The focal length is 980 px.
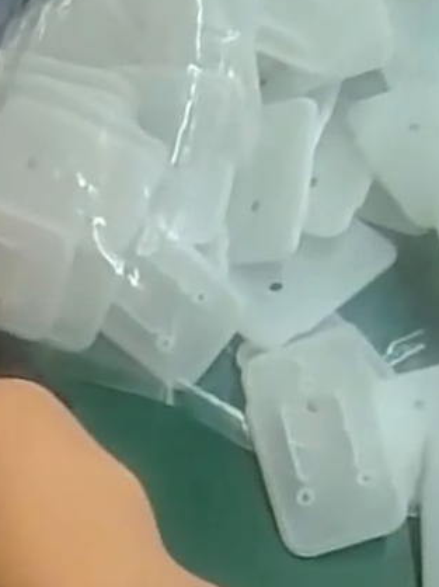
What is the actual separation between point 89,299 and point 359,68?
13.6 centimetres

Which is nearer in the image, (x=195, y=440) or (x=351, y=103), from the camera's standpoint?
(x=195, y=440)

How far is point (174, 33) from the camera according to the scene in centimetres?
36.2

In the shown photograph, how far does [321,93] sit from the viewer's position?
37.4cm

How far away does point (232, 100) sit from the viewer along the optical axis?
360 millimetres

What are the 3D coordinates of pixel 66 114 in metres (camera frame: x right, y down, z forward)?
(-0.056, -0.066, 0.361)

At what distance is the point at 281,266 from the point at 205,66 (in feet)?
0.257

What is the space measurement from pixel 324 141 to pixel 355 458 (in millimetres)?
127

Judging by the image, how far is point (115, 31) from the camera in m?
0.373

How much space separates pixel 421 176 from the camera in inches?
14.17

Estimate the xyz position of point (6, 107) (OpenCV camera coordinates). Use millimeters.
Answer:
(-80, -70, 371)

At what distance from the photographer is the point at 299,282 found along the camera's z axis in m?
0.359

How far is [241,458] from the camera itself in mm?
334

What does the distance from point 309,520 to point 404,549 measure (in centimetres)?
3.2

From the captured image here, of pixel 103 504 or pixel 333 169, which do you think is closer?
pixel 103 504

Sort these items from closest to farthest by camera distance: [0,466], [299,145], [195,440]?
[0,466] → [195,440] → [299,145]

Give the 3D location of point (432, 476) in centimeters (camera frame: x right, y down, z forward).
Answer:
(6.9, 5.9, 31.6)

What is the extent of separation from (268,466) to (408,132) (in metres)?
0.141

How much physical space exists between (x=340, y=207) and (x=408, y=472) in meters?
0.103

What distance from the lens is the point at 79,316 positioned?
352 mm

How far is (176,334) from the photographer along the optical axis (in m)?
0.347

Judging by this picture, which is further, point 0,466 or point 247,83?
point 247,83

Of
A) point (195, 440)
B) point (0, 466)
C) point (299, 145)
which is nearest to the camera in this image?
point (0, 466)
